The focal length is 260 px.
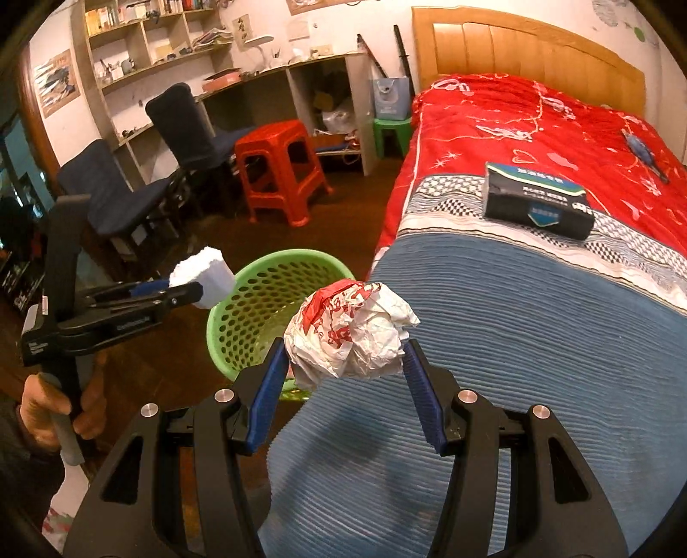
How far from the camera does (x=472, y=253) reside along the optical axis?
27.5cm

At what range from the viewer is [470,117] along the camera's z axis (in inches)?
25.77

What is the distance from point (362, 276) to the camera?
3.198 feet

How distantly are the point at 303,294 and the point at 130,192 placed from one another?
141.4cm

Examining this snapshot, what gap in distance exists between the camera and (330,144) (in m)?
1.47

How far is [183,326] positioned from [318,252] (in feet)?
2.69

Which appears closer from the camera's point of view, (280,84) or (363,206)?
(363,206)

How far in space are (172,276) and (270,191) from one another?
3.988 feet

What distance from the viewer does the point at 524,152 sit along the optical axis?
0.46 metres

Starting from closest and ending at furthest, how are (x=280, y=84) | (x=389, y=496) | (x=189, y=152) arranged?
1. (x=389, y=496)
2. (x=189, y=152)
3. (x=280, y=84)

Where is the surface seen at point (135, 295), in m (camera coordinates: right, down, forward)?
(-0.199, 0.018, 0.191)

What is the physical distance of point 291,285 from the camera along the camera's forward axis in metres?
0.54

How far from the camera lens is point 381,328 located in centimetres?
10.9

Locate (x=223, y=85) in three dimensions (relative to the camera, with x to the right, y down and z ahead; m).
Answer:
(-0.910, -1.425, 1.429)

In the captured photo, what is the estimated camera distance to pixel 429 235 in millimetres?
330

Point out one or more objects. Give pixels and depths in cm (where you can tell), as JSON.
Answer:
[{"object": "bin", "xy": [266, 309], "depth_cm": 55.6}, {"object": "shelf desk", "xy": [257, 77]}, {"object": "blue blanket", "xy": [515, 344], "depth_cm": 19.0}, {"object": "crumpled red-and-white paper wrapper", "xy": [349, 333], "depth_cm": 10.6}, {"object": "foam chunk", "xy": [202, 275], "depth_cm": 21.8}]

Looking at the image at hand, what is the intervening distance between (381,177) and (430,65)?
817 mm

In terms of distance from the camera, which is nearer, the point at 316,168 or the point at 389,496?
the point at 389,496
